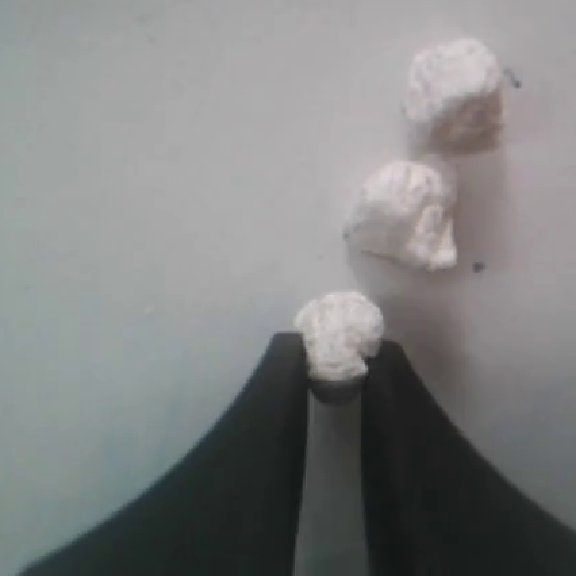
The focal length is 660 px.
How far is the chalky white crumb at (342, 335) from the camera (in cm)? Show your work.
Actual size ~ 1.4 cm
Edge pixels: (305, 346), (383, 324)
Size in pixels = sqrt((383 - 305)**2 + (346 - 324)**2) = 81 px
Distance from the camera = focal length * actual size / size in pixels = 660 * 1.4 / 81 = 11.4 cm
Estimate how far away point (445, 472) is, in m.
0.077
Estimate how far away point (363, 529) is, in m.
0.127
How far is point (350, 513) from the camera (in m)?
0.110
